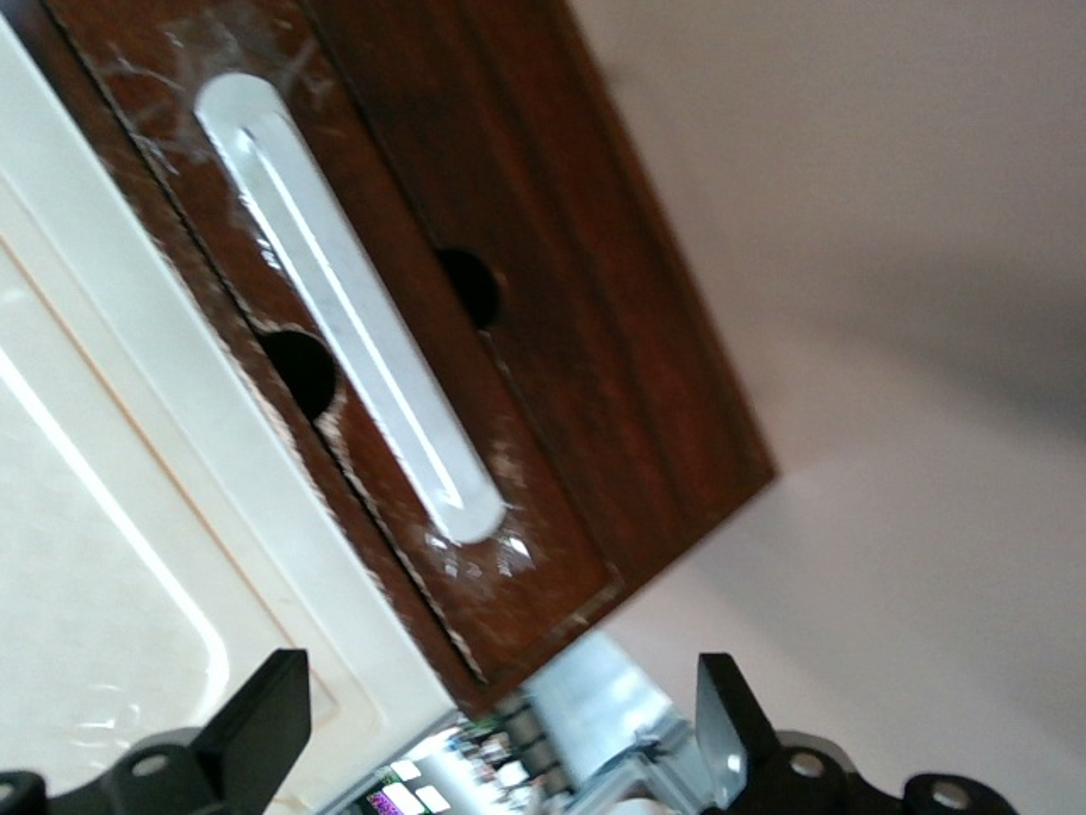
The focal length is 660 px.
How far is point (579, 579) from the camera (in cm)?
32.6
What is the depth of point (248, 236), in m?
0.25
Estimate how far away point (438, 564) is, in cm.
29.4
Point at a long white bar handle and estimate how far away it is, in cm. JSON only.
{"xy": [350, 306], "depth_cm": 24.9}
